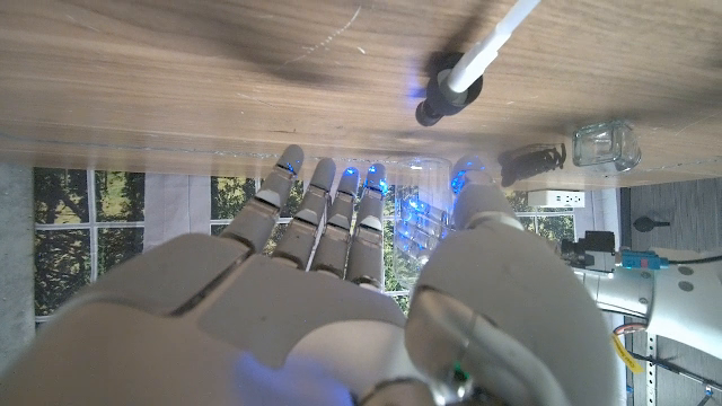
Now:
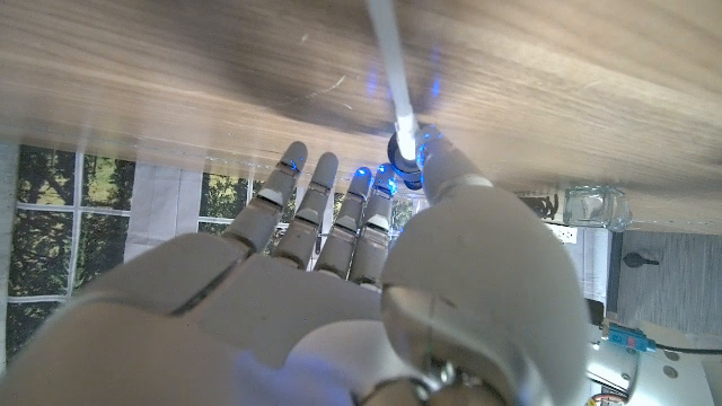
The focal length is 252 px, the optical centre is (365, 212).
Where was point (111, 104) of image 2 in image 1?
[130, 90]
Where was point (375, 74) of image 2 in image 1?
[389, 0]
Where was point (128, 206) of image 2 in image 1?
[141, 217]
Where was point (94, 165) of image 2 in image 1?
[105, 180]
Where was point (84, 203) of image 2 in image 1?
[98, 219]
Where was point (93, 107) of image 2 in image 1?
[112, 98]
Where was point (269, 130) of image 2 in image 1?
[281, 99]
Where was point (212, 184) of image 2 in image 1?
[221, 187]
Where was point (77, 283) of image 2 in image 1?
hidden
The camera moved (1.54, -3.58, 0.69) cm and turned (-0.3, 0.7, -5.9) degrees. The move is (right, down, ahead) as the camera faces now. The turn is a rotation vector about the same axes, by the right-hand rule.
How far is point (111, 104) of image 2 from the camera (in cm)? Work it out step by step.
Same point in image 1: (130, 90)
Lens distortion: small, but non-square pixels can throw off triangulation
Depth ≈ 20.2 cm
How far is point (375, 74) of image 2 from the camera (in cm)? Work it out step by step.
Same point in image 1: (389, 0)
Lens distortion: small, but non-square pixels can throw off triangulation
Depth ≈ 11.4 cm
